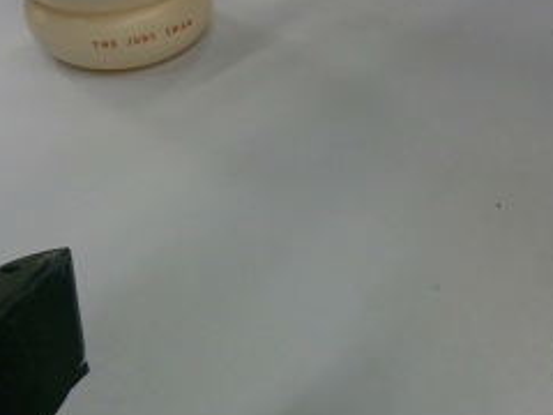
What's the depth of the cup near (111, 10) in this frame? Give it in centimeters. Format: JSON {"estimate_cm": 24.7}
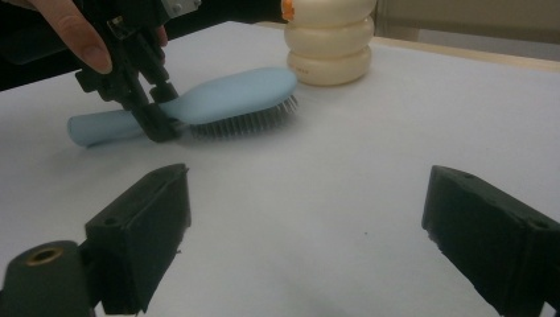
What's the depth of the surface at (514, 24) in this frame? Give it in centimeters. Format: JSON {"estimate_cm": 130.7}
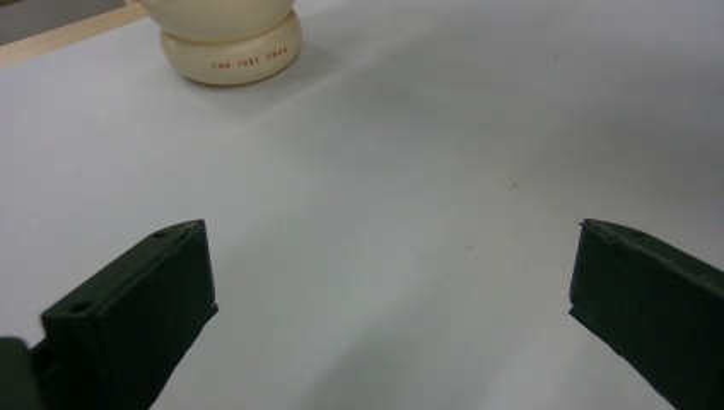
What's the depth of the surface at (195, 371) in this frame? Give it in centimeters. Format: JSON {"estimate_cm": 14.6}
